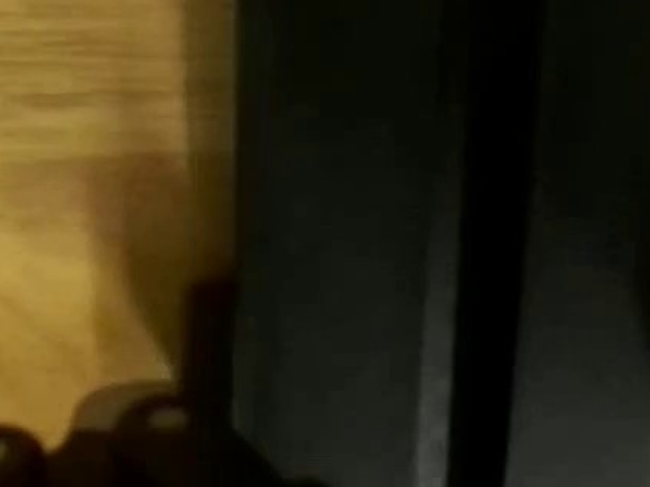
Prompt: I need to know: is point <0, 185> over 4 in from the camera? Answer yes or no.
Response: Yes

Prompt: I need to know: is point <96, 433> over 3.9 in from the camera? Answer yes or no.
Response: Yes

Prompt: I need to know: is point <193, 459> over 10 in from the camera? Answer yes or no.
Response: No

